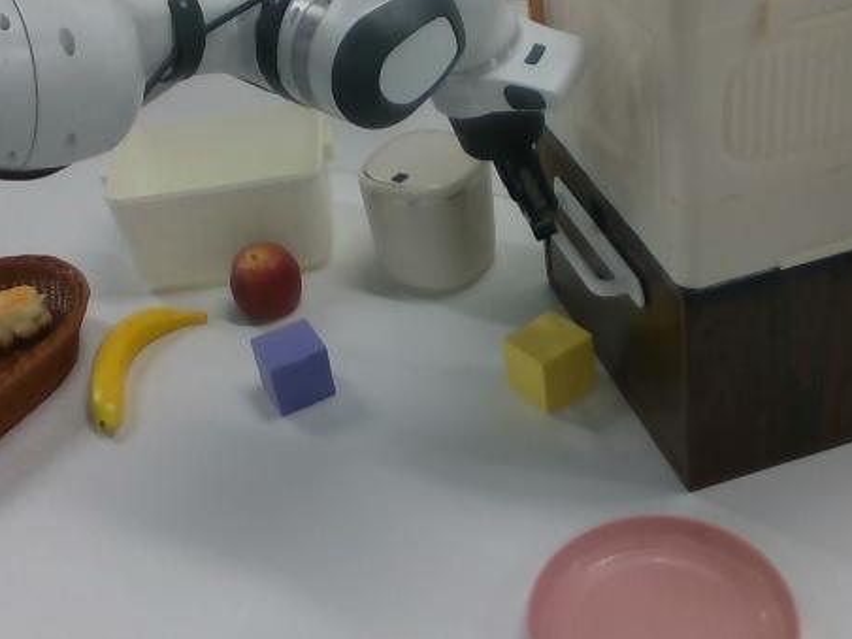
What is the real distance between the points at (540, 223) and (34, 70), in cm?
50.9
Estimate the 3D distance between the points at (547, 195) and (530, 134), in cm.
5.2
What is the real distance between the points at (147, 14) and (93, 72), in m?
0.152
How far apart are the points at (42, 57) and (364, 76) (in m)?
0.227
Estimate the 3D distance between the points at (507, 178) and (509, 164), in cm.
3.0
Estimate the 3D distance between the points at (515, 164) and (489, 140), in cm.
3.4
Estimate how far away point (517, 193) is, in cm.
97.6
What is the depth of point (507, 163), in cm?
92.6
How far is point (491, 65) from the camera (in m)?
0.849
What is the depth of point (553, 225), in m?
1.022
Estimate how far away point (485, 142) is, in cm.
90.7
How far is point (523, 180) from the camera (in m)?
0.933
